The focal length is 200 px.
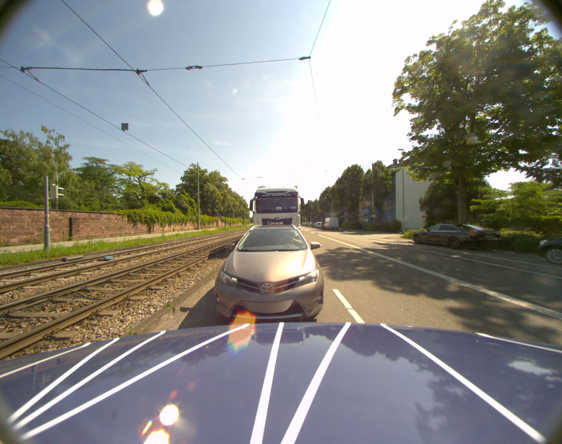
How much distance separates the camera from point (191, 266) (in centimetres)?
707

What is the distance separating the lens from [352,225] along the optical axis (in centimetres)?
3947

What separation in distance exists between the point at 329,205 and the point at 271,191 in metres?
53.4

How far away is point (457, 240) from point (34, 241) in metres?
24.2

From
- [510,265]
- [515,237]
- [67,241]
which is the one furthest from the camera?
[67,241]

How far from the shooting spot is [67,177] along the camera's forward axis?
25699mm

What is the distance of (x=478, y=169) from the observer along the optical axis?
1301 cm

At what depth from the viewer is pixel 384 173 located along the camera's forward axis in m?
29.4

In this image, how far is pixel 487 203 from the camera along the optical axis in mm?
15686

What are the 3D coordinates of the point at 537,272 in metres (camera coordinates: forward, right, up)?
(6.58, 8.50, -1.60)

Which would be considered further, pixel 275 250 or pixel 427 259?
pixel 427 259

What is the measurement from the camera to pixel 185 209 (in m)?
30.1

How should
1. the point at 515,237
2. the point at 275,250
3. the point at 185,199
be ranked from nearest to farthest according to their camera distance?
1. the point at 275,250
2. the point at 515,237
3. the point at 185,199

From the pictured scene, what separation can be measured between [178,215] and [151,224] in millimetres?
6316

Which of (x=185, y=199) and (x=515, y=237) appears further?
(x=185, y=199)

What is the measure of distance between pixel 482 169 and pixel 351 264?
12958 mm

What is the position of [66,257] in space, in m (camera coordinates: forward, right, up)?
(8.06, -8.82, -1.37)

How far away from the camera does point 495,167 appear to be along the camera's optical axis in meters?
13.5

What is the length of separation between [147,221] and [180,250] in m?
11.9

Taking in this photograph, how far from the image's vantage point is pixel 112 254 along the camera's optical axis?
9.89 metres

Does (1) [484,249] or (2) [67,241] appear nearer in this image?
(1) [484,249]

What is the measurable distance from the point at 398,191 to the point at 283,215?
91.8 ft

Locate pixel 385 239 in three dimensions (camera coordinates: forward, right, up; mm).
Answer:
(18716, 9821, -1457)
